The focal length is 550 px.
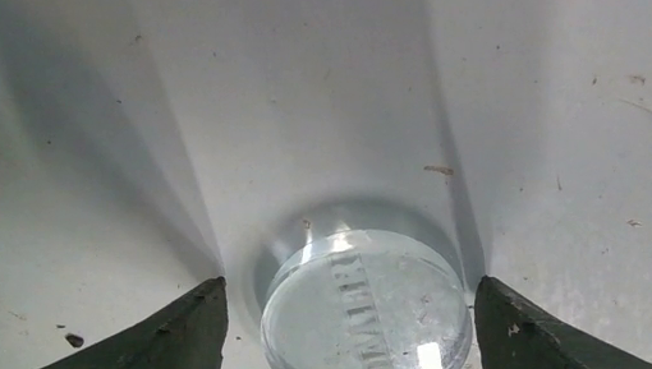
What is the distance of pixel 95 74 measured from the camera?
0.420ft

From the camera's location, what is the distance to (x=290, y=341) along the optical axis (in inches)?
6.06

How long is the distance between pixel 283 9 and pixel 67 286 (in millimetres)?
96

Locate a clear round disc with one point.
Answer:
(368, 323)

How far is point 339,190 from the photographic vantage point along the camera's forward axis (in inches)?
5.41

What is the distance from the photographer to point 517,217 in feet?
0.454

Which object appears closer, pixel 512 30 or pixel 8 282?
pixel 512 30

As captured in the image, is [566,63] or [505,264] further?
[505,264]

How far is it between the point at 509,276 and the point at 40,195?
12.3 cm

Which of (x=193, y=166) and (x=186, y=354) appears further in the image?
(x=193, y=166)

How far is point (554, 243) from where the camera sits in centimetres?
14.1

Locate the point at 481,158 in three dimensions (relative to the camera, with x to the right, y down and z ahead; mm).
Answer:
(38, -6, 132)

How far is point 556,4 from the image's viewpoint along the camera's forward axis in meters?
0.116

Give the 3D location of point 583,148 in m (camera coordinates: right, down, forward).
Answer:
(0.062, -0.009, 0.129)

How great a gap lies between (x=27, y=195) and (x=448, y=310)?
114mm

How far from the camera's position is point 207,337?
12.7 cm

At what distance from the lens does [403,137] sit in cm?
13.1
